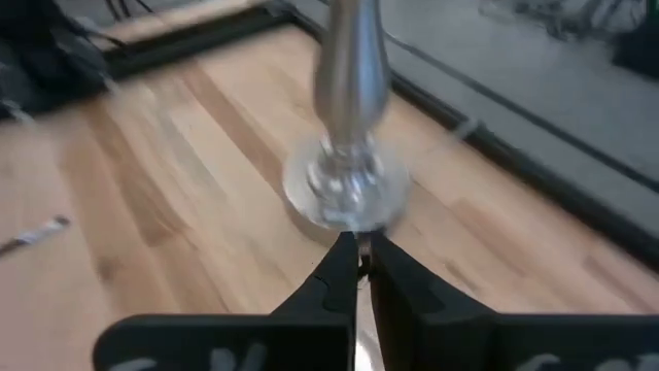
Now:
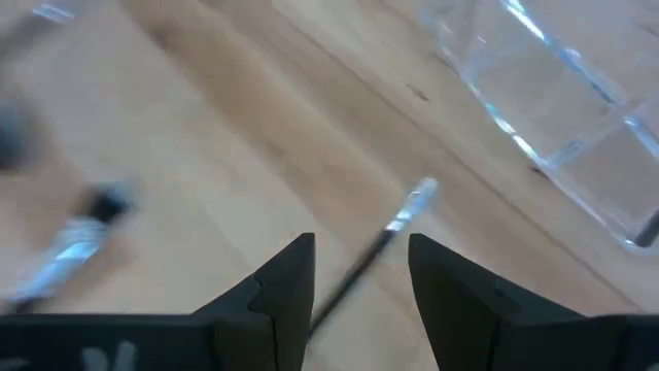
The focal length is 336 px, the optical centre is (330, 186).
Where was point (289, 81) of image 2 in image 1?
hidden
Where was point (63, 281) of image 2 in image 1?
out of view
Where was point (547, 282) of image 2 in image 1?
out of view
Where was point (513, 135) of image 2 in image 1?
out of view
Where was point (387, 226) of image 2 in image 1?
out of view
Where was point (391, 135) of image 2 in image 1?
out of view
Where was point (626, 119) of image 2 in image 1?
out of view
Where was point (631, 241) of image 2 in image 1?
out of view
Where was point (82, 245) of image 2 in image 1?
out of view
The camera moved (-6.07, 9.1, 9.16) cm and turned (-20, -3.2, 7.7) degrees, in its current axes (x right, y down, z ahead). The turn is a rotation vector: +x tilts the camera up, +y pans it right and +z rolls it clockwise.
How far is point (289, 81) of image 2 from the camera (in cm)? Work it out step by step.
Match in image 1: hidden, so can't triangulate
Depth by eye ≈ 20.4 cm
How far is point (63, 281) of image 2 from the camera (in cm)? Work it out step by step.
Match in image 1: out of view, so can't triangulate
Depth by eye ≈ 17.6 cm
